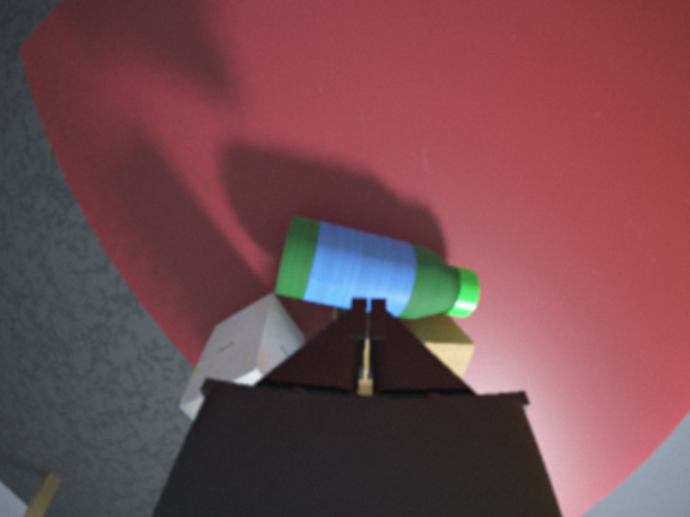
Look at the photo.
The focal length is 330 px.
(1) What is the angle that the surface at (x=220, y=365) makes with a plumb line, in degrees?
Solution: 0
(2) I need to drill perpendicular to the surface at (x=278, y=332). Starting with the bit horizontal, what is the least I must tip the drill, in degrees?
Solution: 0
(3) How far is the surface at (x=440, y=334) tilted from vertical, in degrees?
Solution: 1
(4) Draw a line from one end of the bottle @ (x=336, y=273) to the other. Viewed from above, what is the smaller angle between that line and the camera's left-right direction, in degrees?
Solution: 15
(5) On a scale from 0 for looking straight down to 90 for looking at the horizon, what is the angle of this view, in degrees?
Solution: 18
